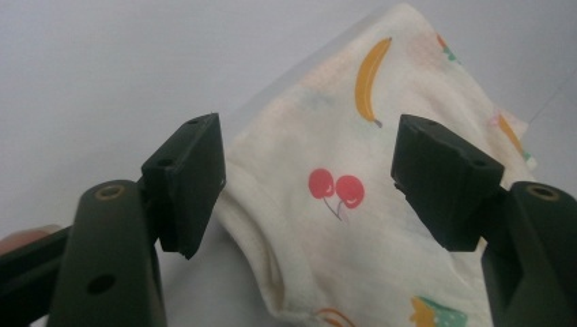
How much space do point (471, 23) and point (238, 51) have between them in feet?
0.499

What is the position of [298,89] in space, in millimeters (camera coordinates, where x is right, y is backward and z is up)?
(5, -135, 34)

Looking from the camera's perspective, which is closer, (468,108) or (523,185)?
(523,185)

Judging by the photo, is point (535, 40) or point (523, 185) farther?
point (535, 40)

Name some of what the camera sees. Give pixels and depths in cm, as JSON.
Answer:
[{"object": "table", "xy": [102, 75], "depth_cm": 14.0}, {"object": "cloth", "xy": [354, 198], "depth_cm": 13.8}]

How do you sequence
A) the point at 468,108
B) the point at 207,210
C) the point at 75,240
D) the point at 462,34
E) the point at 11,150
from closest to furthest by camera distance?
the point at 75,240
the point at 207,210
the point at 11,150
the point at 468,108
the point at 462,34

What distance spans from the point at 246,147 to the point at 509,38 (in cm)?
19.3

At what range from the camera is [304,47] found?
0.163m

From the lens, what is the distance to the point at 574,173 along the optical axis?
0.175 metres

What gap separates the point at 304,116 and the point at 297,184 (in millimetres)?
32

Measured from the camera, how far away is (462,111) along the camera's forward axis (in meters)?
0.155

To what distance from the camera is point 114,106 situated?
138 millimetres

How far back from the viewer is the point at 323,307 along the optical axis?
103mm

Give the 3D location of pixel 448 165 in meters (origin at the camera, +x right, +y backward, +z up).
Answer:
(0.046, -0.084, -0.001)

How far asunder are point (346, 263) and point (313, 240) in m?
0.016

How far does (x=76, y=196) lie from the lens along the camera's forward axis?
125mm

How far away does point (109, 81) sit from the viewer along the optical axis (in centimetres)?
14.0

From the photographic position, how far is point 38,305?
0.064m
